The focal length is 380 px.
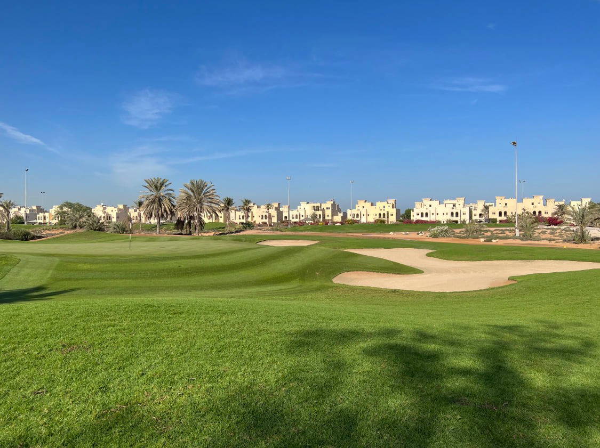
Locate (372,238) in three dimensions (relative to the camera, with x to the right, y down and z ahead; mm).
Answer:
(9818, 2036, 52375)

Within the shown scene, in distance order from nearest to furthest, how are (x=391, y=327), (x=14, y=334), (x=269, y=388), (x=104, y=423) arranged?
(x=104, y=423) < (x=269, y=388) < (x=14, y=334) < (x=391, y=327)

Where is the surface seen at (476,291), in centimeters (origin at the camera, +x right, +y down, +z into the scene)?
(858, 328, 1873)

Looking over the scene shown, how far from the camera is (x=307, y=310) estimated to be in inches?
397

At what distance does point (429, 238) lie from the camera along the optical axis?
5972cm

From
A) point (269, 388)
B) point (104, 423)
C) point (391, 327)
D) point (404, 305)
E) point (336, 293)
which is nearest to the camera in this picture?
point (104, 423)

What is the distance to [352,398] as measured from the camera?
4922 millimetres

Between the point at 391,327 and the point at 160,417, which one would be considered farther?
the point at 391,327

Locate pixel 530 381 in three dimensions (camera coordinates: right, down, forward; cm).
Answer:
(335, 229, 558)

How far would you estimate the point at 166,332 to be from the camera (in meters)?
6.76

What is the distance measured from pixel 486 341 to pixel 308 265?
17.3 m

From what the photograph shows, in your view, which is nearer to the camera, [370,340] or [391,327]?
[370,340]

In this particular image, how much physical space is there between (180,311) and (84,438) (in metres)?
4.06

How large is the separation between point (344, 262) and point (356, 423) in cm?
2134

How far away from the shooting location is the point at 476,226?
6309cm

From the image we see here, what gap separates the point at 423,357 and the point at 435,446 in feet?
7.40

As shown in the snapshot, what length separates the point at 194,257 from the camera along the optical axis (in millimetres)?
25328

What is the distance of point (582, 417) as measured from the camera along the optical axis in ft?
15.5

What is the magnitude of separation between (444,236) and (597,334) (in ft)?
191

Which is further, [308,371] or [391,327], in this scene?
[391,327]

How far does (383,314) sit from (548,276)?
44.8ft

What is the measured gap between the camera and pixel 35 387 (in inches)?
191

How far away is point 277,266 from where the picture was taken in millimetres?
24234
